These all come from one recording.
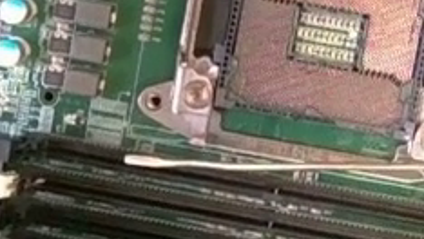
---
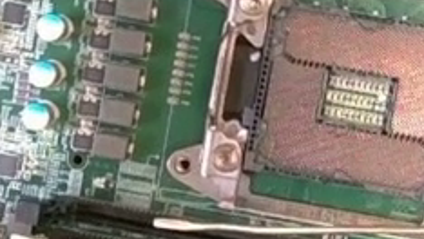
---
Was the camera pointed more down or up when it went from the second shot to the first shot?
down
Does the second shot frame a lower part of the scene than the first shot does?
no
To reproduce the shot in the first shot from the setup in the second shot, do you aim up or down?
down
